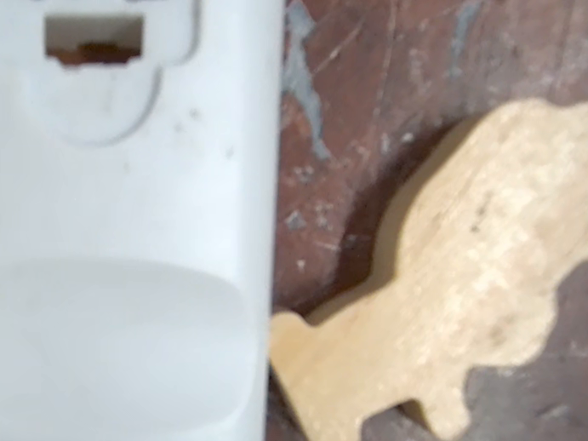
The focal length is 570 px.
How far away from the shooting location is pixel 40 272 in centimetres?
6.6

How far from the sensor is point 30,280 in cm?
6.5

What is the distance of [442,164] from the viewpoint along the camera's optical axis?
3.66 inches

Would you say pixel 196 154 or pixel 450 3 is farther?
pixel 450 3

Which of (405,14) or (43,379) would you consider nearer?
(43,379)

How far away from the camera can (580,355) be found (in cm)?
10.7

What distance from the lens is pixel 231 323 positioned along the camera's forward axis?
73 millimetres

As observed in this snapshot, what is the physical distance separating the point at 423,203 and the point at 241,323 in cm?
3.2

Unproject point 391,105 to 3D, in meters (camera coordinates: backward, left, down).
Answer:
(-0.099, -0.012, -0.015)

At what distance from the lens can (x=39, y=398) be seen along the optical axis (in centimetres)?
6.6

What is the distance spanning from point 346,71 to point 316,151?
0.038ft

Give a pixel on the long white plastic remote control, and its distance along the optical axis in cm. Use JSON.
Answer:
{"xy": [88, 324], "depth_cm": 6.7}

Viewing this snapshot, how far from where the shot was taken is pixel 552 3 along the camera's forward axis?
10.5 centimetres

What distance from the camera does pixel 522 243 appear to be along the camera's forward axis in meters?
0.09

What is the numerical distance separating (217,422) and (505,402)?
0.05 metres

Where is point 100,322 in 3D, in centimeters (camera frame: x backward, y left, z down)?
(-6.8, 2.4, 1.2)
